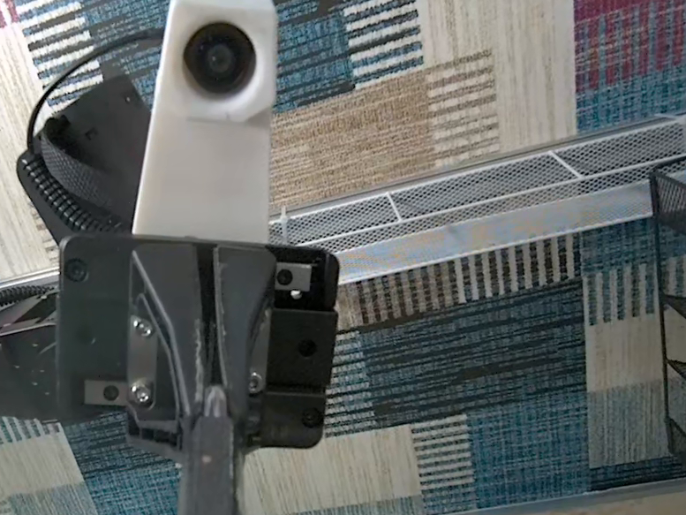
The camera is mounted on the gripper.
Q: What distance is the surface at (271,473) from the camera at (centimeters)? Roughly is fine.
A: ~80 cm
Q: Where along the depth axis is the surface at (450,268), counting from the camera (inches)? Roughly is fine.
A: ~29 in
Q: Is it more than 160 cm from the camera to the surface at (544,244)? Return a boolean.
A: false
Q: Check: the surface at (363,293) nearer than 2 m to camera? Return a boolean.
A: true
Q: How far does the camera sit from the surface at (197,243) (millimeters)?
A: ~192 mm
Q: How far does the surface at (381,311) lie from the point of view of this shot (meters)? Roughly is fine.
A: ~0.74 m
